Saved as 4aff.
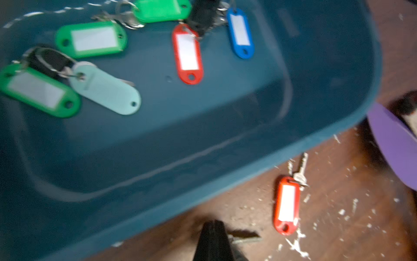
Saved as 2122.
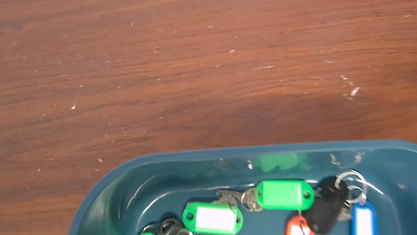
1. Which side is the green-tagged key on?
right
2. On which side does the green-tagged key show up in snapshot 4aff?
left
